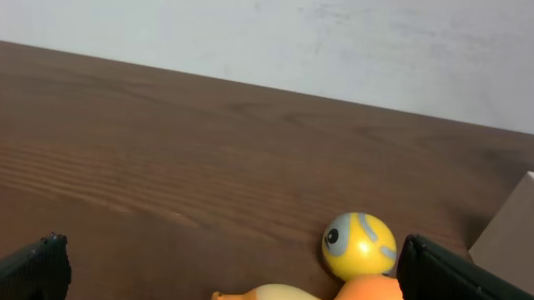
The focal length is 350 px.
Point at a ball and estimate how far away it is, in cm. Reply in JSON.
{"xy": [357, 242], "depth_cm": 26.4}
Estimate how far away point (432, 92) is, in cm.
58.2
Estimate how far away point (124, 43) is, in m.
0.616
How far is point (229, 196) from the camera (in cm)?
36.7
